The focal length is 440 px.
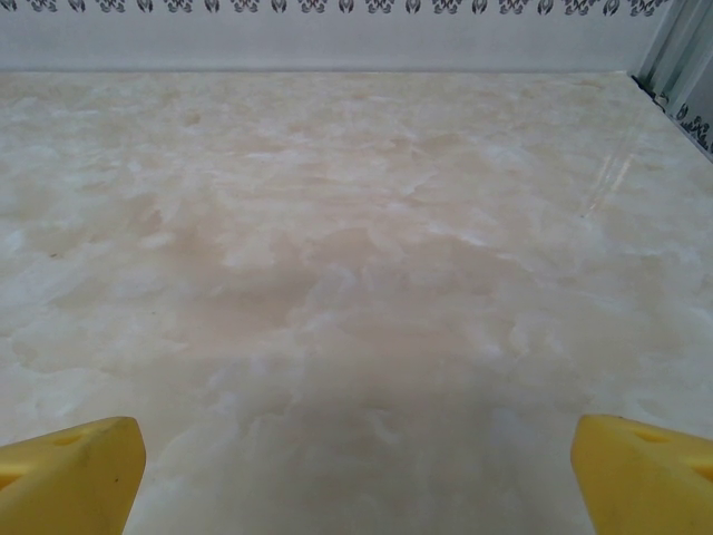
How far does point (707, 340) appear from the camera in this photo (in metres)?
0.20

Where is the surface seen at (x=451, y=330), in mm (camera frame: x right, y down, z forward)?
(45, 27, 206)

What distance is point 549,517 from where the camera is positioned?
15.3cm

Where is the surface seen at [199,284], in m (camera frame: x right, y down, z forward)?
(-0.079, 0.006, 0.221)

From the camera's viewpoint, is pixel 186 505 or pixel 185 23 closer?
pixel 186 505

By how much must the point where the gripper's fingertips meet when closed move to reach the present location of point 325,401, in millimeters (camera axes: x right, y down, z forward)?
(-13, 18, 88)

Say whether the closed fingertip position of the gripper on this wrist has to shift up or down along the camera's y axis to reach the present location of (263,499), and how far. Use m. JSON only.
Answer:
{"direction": "down", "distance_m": 0.046}

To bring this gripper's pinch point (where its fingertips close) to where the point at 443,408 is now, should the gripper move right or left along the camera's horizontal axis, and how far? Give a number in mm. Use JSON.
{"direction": "right", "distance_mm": 35}

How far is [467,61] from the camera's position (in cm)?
41.2

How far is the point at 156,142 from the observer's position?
0.31 m

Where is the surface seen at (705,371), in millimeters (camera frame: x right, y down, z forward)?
(155, 44, 193)

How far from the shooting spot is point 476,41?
40.1cm

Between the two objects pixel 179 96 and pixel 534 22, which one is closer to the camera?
pixel 179 96

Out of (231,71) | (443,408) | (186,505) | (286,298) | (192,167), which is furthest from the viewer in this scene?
(231,71)

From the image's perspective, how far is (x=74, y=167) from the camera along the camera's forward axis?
287 millimetres

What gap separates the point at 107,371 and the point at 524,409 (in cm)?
17.8

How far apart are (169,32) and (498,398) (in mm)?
411

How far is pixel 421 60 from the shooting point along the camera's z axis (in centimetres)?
41.0

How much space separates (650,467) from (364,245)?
183mm

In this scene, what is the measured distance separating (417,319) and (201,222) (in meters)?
0.14

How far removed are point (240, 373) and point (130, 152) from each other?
0.20 metres

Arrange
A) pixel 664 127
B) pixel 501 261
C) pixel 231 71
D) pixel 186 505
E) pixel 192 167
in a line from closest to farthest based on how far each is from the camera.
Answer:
pixel 186 505, pixel 501 261, pixel 192 167, pixel 664 127, pixel 231 71

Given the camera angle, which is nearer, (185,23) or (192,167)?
(192,167)

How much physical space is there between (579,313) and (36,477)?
0.22 metres

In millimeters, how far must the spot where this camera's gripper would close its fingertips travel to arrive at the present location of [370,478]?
79

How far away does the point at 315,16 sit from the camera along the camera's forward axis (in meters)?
0.39

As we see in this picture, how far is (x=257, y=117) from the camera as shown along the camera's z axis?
13.11 inches
